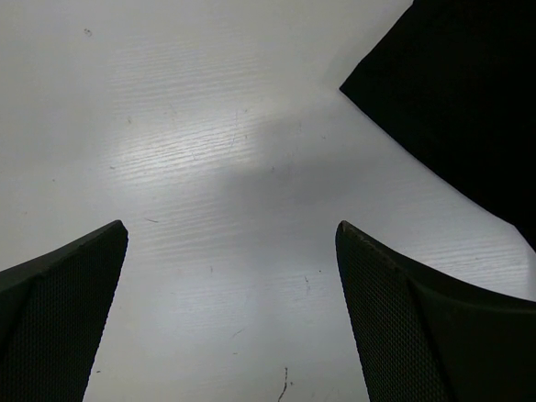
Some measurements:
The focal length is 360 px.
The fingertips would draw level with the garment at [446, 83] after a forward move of 16.2 cm.
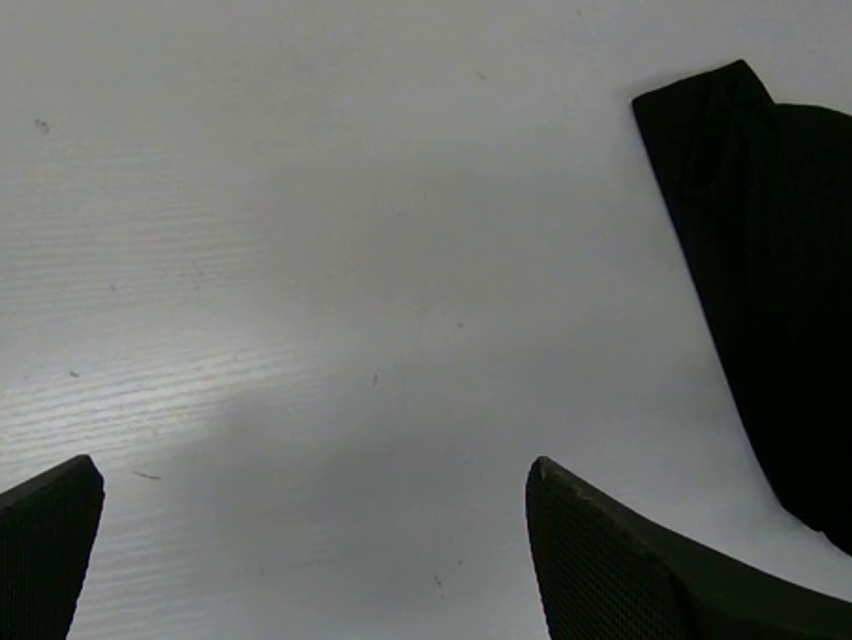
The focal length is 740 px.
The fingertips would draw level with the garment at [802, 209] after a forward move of 23.7 cm.
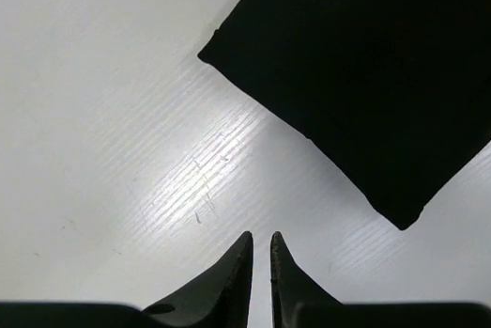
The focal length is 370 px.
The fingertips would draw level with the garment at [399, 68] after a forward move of 13.8 cm.
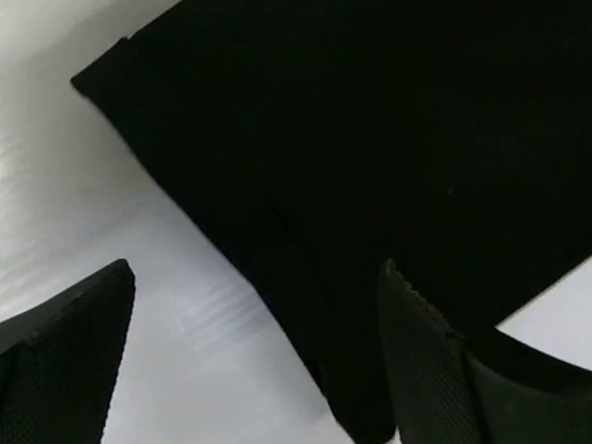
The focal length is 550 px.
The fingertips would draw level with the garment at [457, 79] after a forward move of 8.5 cm.
